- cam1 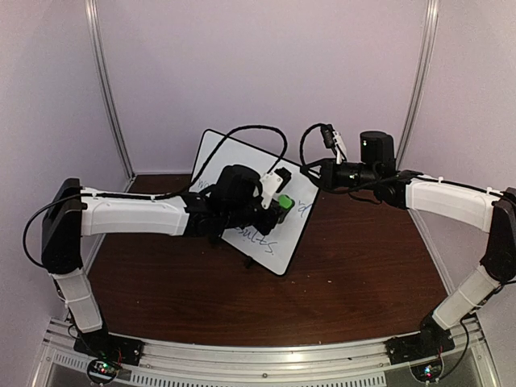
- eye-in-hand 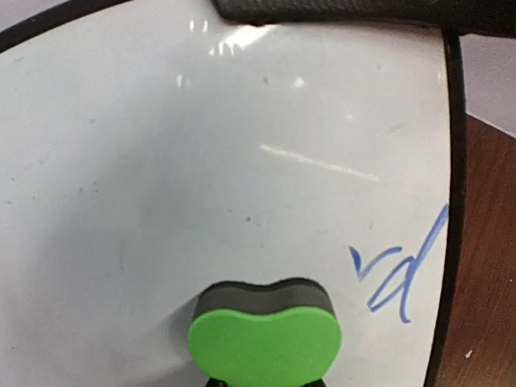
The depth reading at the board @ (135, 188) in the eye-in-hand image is 3.2 inches.
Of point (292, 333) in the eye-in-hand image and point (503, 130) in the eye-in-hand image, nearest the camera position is point (292, 333) in the eye-in-hand image.
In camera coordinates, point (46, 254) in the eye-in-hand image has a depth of 3.3 inches.
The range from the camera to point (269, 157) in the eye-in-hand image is 3.2 inches.
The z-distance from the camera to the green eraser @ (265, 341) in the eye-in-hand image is 3.1 inches.
